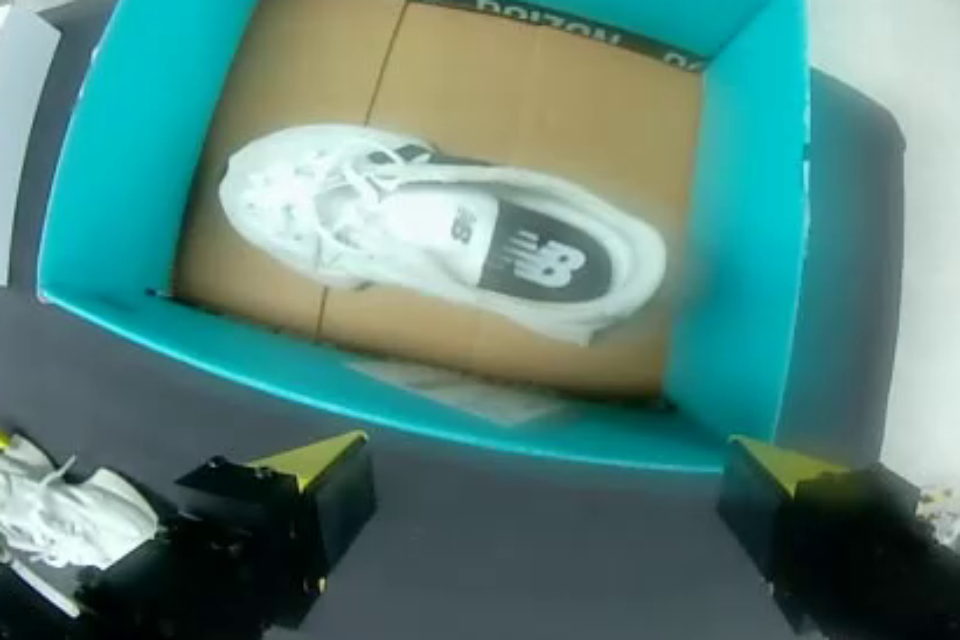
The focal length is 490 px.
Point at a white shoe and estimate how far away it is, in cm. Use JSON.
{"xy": [353, 206], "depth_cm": 25.6}
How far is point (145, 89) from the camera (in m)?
0.225
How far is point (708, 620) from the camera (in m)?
0.352
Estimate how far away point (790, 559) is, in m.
0.073
